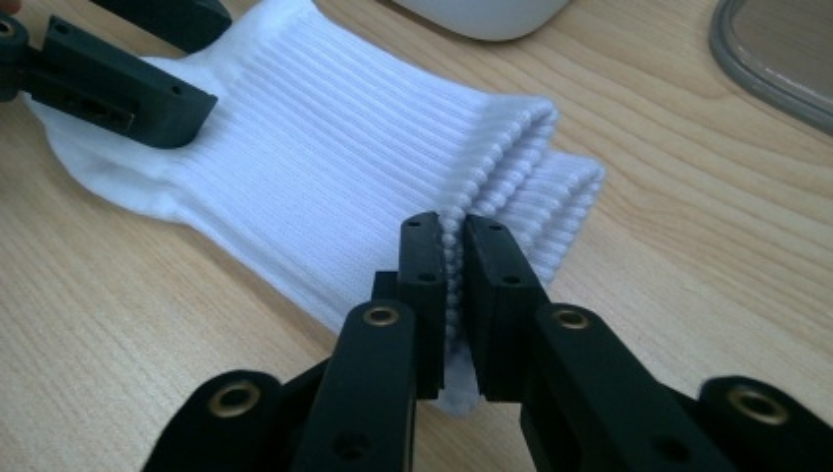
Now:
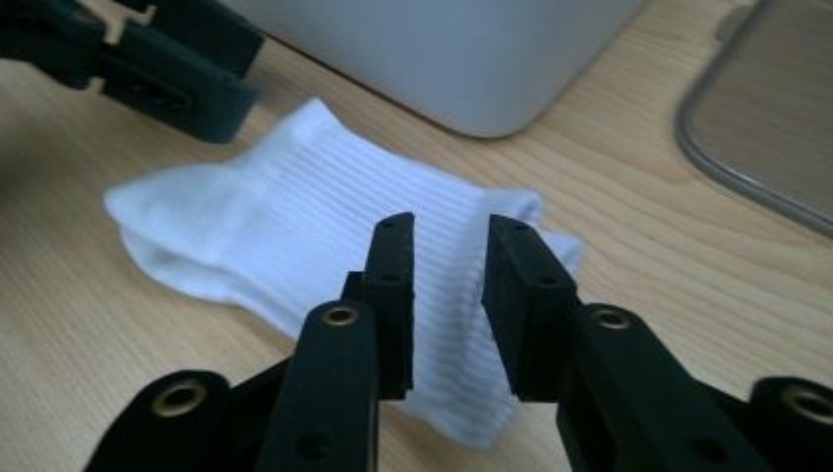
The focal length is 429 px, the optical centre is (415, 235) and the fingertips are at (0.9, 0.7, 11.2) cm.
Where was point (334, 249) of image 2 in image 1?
[302, 166]
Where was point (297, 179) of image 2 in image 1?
[263, 80]
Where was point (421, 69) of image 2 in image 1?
out of view
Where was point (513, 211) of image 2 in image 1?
[519, 124]
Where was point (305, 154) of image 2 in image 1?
[274, 49]
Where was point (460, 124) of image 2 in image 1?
[460, 27]
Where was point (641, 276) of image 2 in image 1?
[669, 201]
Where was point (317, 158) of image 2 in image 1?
[288, 54]
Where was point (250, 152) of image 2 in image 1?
[211, 45]
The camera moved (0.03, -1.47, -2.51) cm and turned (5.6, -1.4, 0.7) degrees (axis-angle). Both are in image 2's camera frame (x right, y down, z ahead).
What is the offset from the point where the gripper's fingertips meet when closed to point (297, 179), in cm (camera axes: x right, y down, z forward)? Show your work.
Match in image 1: (263, 80)
Lens distortion: small
With the camera's turn undone = (263, 80) rotated by (-5.6, 1.4, -0.7) degrees = (277, 129)
Disparity in y = 129 − 179 = -50 px
Pixels from centre = 129 − 235 = -106 px
Depth = (focal length × move down − pixels from centre × move ahead) / disparity = (429 × (-1.47) − (-106) × (-2.51)) / (-50) = (-630.63 − 266.06) / (-50) = -896.69 / (-50) = 17.9 cm
Right of the camera = (x − centre x) × depth / focal length = (297 − 415) × 17.9 / 429 = -4.9 cm
Down from the camera = (y − centre y) × depth / focal length = (179 − 235) × 17.9 / 429 = -2.3 cm
From the fingertips = (right, down, depth) − fingertips = (-4.9, -2.3, 17.9) − (0.9, 0.7, 11.2) = (-5.8, -3.0, 6.7) cm
Between the fingers? no
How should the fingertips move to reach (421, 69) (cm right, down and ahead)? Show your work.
Match in image 1: out of view, so can't triangulate
Depth ≈ 18.3 cm
Right of the camera = (x − centre x) × depth / focal length = (421 − 415) × 18.3 / 429 = 0.3 cm
Down from the camera = (y − centre y) × depth / focal length = (69 − 235) × 18.3 / 429 = -7.1 cm
From the fingertips = (right, down, depth) − fingertips = (0.3, -7.1, 18.3) − (0.9, 0.7, 11.2) = (-0.6, -7.8, 7.1) cm
Between the fingers? no
